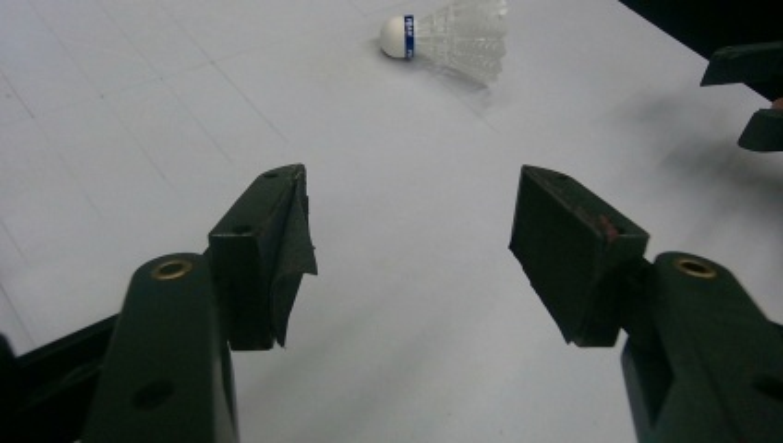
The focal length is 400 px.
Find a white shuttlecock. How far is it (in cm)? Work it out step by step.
Pixel: (458, 35)
Opposite edges: (381, 41), (503, 41)
Apparent size = 503 − 381 = 122 px
Real size ≈ 7.8 cm
Depth = focal length × real size / apparent size = 400 × 7.8 / 122 = 25.6 cm
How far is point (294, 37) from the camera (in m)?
0.263
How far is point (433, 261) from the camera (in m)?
0.200
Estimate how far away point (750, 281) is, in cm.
24.6
